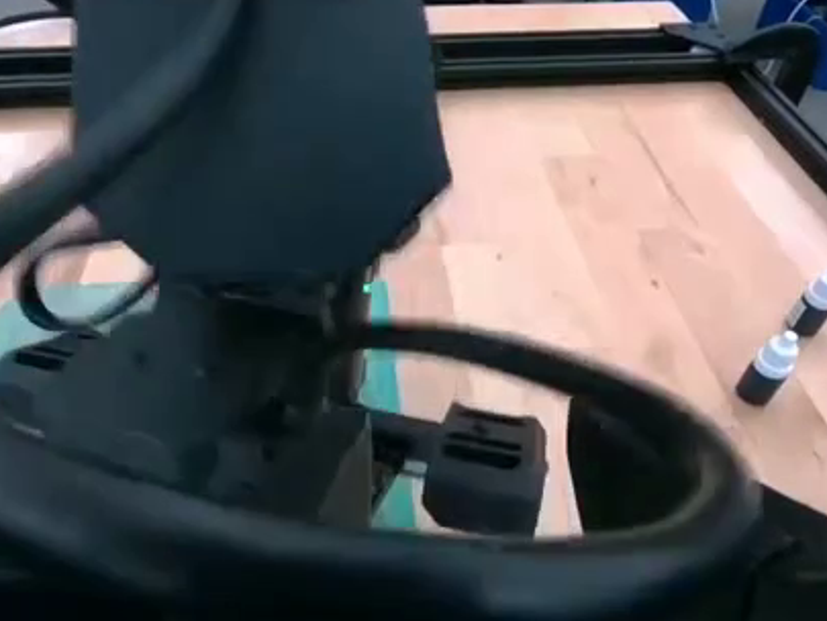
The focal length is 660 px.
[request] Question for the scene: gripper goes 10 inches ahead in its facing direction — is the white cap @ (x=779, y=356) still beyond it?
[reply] No.
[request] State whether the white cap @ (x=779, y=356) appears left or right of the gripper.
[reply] right
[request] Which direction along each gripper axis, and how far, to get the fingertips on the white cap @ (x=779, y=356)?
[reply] 7.1 inches right, 3.4 inches down, 8.4 inches forward.
